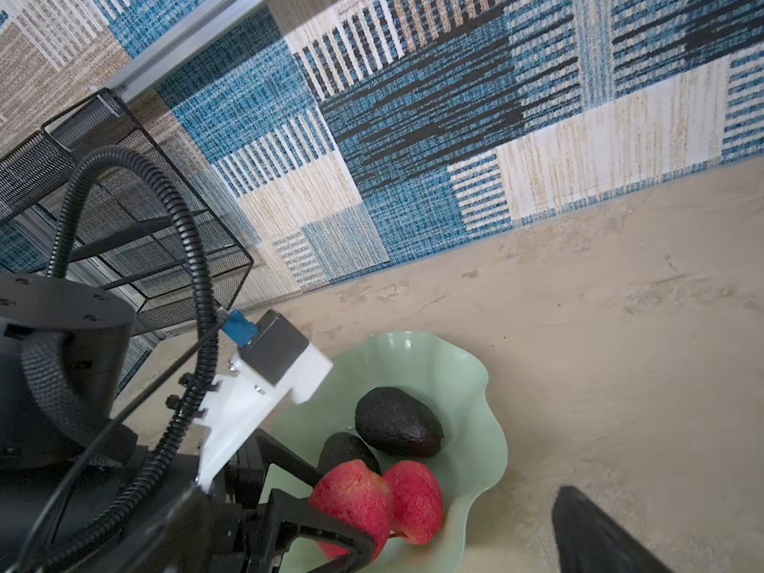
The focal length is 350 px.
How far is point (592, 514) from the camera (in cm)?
8.0
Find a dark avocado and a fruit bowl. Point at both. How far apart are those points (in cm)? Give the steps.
Dark avocado: at (398, 426), depth ~ 31.4 cm
Fruit bowl: at (412, 360), depth ~ 35.5 cm
Gap in the image plane ~ 5.1 cm
Depth gap = 35.5 - 31.4 = 4.1 cm
Distance = sqrt(gap in the image plane**2 + depth gap**2) = sqrt(5.1**2 + 4.1**2) = 6.5 cm
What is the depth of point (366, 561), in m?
0.214
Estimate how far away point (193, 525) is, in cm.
8.7
